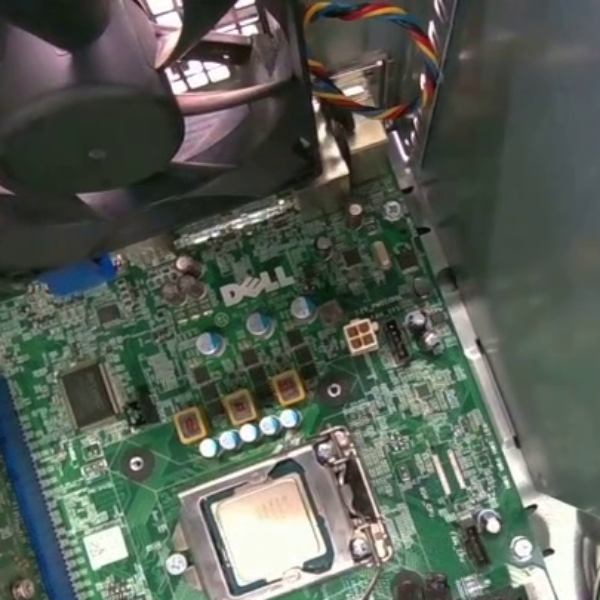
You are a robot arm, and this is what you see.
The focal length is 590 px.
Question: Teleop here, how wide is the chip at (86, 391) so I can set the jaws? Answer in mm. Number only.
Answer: 15

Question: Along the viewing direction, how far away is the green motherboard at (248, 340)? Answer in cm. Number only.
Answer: 21.5

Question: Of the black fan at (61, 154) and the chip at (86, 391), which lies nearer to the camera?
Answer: black fan

